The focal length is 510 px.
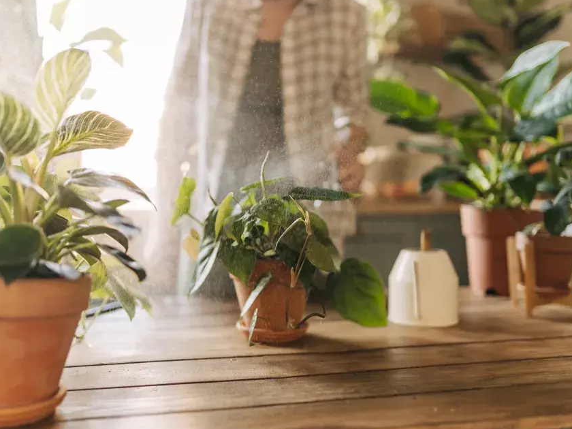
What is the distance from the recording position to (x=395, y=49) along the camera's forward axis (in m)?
1.92

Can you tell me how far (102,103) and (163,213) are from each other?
29 centimetres

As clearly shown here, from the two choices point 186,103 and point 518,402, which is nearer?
point 518,402

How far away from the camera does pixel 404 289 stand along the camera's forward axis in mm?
1094

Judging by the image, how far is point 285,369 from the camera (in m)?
0.79

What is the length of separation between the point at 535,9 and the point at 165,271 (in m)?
1.86

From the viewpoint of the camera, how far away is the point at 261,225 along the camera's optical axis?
912 millimetres

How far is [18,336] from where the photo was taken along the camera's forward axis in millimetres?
562

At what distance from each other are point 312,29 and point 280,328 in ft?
2.66

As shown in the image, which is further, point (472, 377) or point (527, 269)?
point (527, 269)

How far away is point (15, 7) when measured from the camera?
1.02m

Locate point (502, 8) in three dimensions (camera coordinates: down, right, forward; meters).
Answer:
(-0.81, 0.85, 2.05)

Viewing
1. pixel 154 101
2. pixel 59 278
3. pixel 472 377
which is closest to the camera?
pixel 59 278

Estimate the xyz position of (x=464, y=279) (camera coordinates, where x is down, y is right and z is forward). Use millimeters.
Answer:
(242, 660, 1927)

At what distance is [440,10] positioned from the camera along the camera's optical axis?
6.67 ft

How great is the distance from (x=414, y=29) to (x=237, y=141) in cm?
106

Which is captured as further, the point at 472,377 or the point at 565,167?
the point at 565,167

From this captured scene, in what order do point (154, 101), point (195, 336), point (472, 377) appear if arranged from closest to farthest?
point (472, 377) < point (195, 336) < point (154, 101)

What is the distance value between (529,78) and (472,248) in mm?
468

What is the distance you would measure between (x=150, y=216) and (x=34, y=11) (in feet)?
1.62

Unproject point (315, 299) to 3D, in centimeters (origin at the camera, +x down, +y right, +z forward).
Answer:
(18, 6, 107)

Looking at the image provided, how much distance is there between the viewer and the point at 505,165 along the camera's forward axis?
1.40 m

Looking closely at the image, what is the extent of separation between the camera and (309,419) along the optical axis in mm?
605
